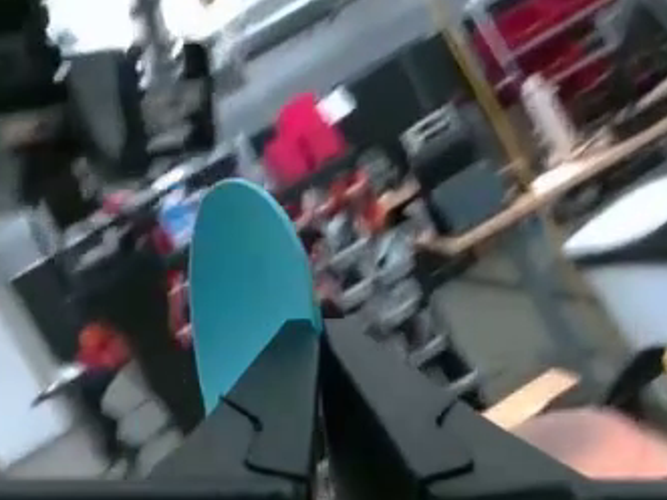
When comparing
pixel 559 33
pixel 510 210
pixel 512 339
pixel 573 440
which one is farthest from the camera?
pixel 559 33

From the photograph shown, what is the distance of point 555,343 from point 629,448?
2.211m

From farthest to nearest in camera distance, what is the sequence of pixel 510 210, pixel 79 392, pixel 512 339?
pixel 79 392, pixel 512 339, pixel 510 210

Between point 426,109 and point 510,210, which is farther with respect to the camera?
point 426,109

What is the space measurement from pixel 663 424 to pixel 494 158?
178.6cm

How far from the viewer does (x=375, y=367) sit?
86mm

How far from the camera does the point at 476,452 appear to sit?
65 mm

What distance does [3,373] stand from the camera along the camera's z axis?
458.4 cm

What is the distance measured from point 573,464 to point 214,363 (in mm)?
572

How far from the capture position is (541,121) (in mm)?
2802

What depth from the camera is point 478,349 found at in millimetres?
3349

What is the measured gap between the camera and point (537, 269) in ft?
8.649

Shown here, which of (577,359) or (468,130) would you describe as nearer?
(468,130)

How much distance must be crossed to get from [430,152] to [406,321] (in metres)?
0.592

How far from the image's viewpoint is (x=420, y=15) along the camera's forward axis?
16.634 ft

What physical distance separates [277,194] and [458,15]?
339.8cm

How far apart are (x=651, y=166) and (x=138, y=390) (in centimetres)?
321.9

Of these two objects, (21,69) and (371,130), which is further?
(371,130)

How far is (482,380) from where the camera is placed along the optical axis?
238.9 cm

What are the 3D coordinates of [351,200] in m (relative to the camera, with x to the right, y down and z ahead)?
(0.055, -0.173, 2.297)

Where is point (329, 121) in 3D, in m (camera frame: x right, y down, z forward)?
(-0.021, -0.453, 2.311)

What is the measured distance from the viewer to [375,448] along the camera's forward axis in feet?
0.242

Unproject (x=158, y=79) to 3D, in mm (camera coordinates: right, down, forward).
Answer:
(-82, -79, 294)
